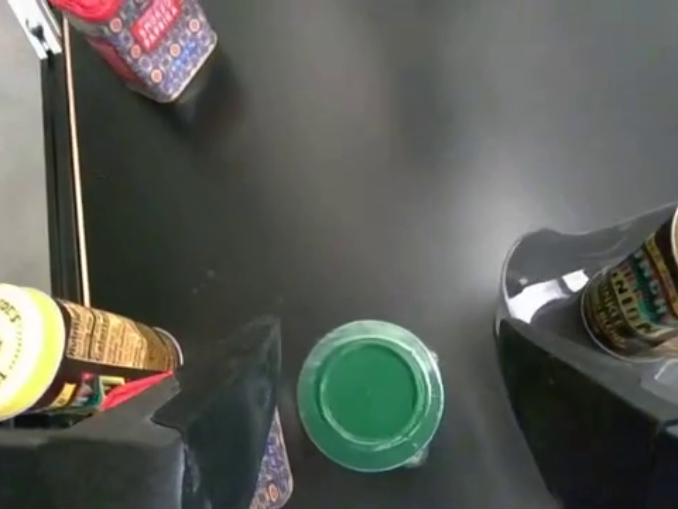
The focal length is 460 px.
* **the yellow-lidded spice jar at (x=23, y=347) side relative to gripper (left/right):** Left.
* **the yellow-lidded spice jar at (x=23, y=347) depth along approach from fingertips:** 45 millimeters.
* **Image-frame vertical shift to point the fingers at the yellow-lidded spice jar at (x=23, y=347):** Down.
